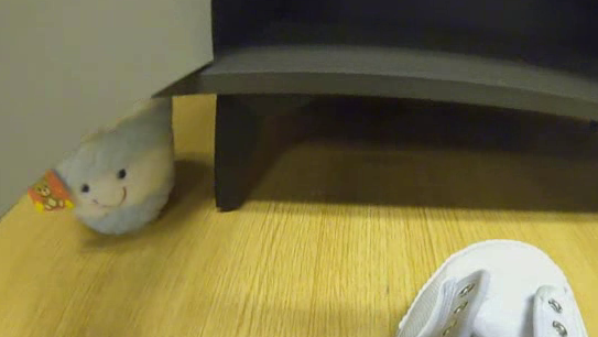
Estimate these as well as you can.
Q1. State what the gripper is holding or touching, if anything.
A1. Nothing that can be seen

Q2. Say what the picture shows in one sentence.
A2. The picture shows a smiling plush toy and part of a white shoe on a wood-grain floor beside a dark piece of furniture.

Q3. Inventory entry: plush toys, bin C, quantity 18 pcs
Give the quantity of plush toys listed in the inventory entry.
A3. 18 pcs

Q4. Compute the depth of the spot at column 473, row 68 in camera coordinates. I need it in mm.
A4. 194

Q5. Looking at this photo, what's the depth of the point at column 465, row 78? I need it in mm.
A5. 176

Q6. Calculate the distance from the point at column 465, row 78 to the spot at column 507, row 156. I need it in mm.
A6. 175

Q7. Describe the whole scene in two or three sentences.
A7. A dark piece of furniture stands on a light wood-grain floor, with a pale panel at the upper left. A fluffy pale blue and cream plush toy with a smiling face and an orange-red tag sits partly behind the panel. Part of a white shoe with metal eyelets shows at the lower right.

